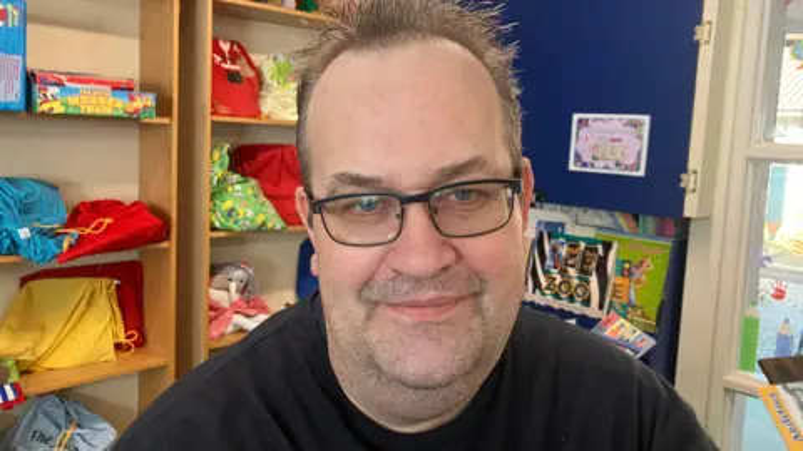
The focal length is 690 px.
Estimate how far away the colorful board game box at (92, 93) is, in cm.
215.6
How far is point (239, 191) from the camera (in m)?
2.588
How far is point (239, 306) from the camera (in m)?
2.729
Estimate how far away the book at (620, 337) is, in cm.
226.0
